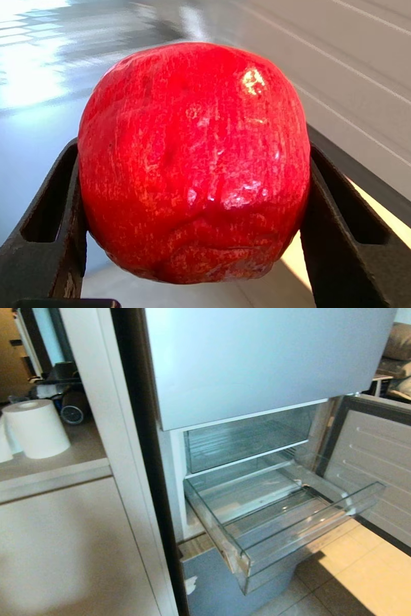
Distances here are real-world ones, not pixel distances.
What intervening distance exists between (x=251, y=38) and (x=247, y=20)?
0.082ft

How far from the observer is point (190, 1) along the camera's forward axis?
1.716 ft

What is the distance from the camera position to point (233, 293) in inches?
42.28

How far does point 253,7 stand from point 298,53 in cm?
8.7

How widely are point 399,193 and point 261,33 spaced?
0.244m

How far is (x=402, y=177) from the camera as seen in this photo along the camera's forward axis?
0.359 meters

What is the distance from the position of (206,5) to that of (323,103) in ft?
0.764

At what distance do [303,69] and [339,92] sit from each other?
0.168 feet

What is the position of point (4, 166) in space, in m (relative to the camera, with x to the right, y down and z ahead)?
(-0.384, 0.023, 0.588)

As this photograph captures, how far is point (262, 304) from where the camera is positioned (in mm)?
1064

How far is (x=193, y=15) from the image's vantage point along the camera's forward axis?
522 mm

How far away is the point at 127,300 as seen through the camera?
3.264ft

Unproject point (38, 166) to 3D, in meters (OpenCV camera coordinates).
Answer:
(-0.336, 0.024, 0.627)

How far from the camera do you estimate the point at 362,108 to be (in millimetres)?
366

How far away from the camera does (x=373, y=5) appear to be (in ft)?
1.056

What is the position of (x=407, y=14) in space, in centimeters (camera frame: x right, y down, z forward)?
(17.1, -12.0, 30.5)

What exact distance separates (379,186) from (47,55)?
1.559ft

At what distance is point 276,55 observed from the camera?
426 mm
